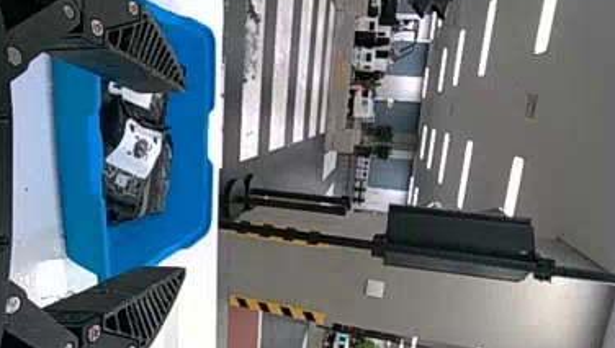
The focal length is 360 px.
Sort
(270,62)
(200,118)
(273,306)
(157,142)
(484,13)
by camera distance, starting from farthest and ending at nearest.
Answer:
(484,13), (270,62), (273,306), (200,118), (157,142)

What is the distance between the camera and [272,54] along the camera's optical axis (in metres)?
3.327

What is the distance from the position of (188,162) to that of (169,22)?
20.5cm

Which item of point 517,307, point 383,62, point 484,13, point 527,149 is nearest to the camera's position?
point 517,307

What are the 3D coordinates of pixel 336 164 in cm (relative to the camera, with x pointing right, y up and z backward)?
(76.3, 26.0, -944.5)

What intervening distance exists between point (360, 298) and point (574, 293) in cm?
143.8

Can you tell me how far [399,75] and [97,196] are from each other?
1151.3cm

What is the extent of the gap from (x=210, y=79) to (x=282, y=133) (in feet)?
11.332

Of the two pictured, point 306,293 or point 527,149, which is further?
point 527,149

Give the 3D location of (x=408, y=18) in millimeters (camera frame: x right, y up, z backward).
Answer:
(2966, 4588, -10441)

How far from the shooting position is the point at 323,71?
5861mm

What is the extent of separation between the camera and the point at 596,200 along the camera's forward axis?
8.614 ft

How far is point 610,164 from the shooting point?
8.263ft

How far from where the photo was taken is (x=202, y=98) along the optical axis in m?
0.543

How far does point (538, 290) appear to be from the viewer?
2375 mm

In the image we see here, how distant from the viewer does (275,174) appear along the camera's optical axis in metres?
3.895

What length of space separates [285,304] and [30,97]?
8.872ft

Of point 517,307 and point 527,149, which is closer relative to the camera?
point 517,307

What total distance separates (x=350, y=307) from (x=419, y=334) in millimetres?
540

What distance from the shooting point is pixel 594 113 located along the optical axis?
9.249ft

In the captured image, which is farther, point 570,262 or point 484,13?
point 484,13

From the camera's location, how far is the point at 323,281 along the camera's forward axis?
270.5 centimetres

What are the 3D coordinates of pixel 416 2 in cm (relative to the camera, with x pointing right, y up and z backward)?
(194.7, 308.0, -633.7)
